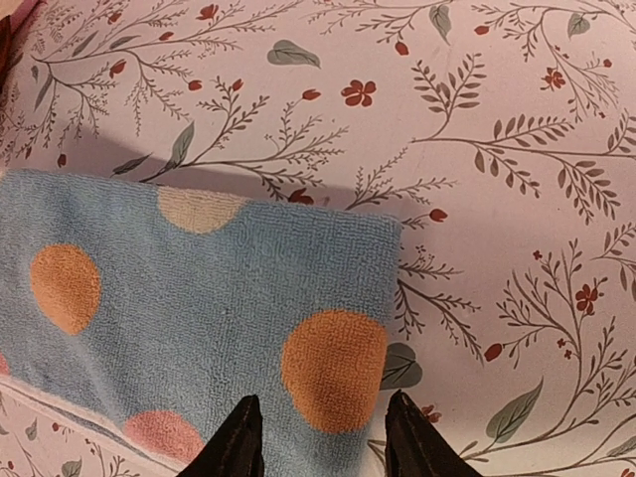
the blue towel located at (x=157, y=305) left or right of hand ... left
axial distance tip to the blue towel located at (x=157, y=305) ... 43 mm
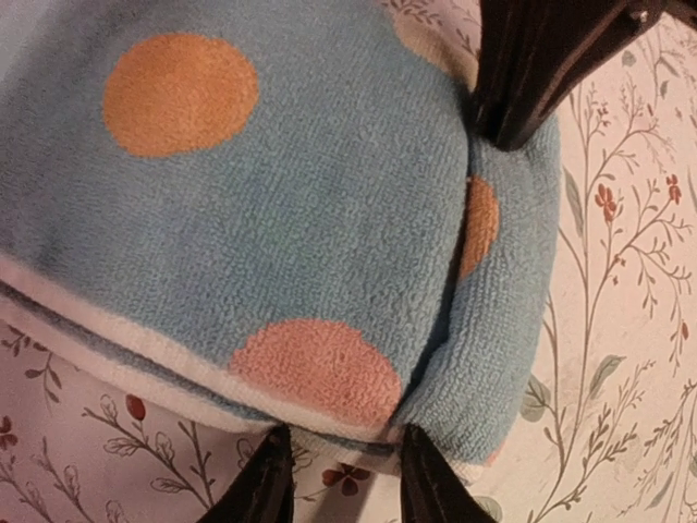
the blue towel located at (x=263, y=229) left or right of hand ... left
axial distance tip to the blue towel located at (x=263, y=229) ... 19 mm
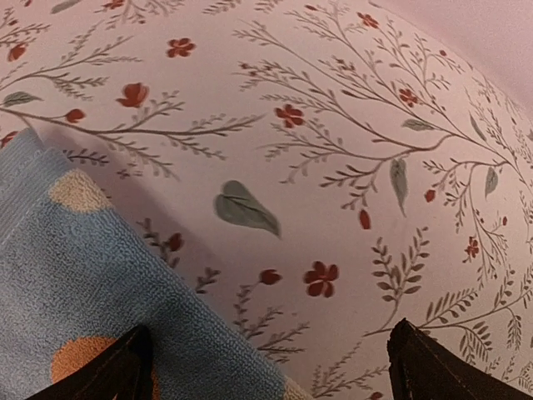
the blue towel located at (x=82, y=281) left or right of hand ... left
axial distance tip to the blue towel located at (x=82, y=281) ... 6 mm
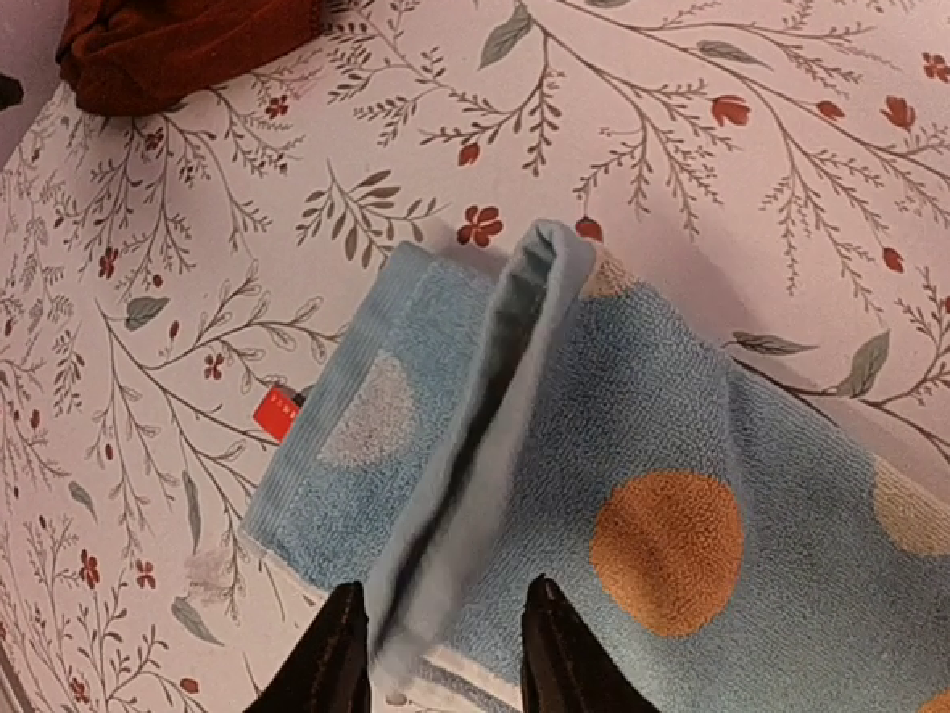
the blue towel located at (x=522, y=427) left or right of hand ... right
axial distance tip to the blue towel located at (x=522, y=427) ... 60 mm
